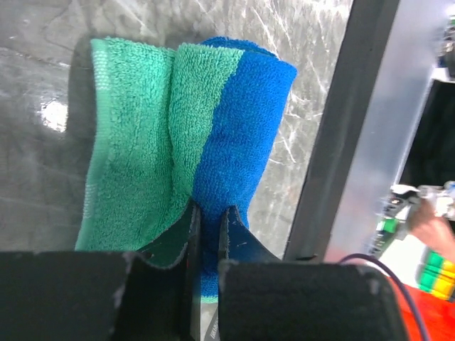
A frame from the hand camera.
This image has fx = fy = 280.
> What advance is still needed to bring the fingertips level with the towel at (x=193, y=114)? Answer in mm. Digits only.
13
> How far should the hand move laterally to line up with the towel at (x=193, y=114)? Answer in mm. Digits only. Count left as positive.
8
